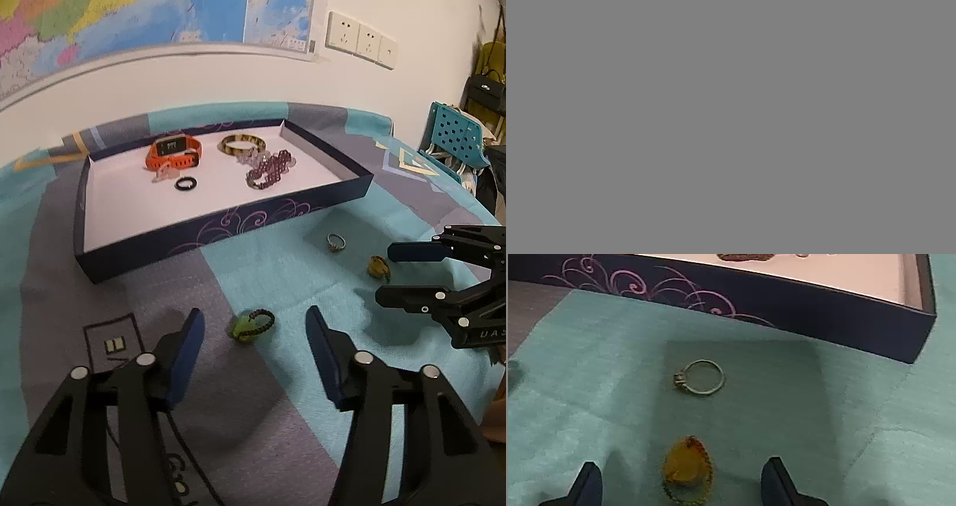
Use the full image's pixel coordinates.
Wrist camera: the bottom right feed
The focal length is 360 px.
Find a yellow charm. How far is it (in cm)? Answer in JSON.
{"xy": [686, 473], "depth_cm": 12.3}
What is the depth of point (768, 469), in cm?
11.2
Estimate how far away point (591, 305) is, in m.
0.205
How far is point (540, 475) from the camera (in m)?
0.137
